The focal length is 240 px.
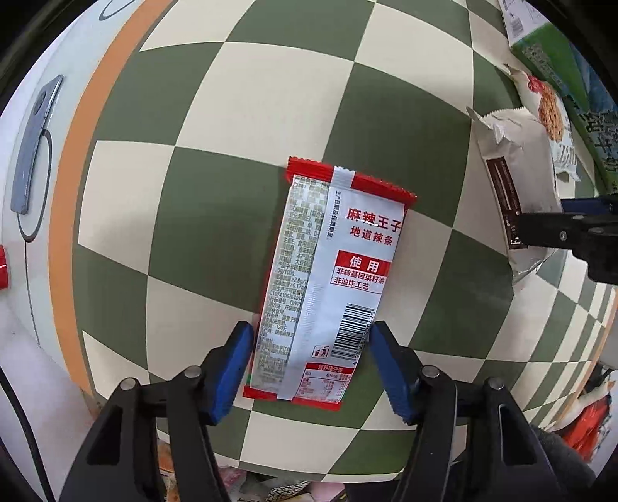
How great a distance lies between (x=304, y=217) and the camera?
0.10 meters

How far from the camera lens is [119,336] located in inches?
4.82

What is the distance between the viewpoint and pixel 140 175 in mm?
104

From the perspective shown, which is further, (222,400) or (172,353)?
(172,353)

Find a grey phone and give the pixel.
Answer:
(35, 143)

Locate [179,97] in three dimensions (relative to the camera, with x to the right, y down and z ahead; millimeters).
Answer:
(-74, -94, 95)

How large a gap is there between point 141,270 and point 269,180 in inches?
3.59

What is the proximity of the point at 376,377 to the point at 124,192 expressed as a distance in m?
0.19

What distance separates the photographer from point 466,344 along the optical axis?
12.7 centimetres

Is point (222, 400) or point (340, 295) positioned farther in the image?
point (340, 295)

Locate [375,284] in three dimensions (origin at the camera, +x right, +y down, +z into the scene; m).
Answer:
(0.032, 0.011, 0.112)

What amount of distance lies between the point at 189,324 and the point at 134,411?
0.08 m

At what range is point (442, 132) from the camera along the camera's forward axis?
103 millimetres

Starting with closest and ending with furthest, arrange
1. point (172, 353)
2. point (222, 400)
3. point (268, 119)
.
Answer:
1. point (222, 400)
2. point (268, 119)
3. point (172, 353)

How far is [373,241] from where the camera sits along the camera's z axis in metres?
0.11

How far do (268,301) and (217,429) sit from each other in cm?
12.0

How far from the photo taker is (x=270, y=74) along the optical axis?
0.10 metres

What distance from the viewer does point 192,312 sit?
0.12 m
